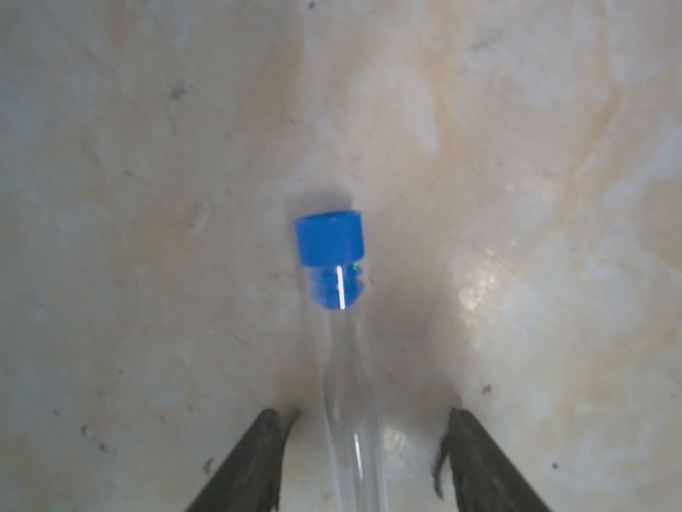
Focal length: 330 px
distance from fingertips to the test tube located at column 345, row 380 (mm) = 14
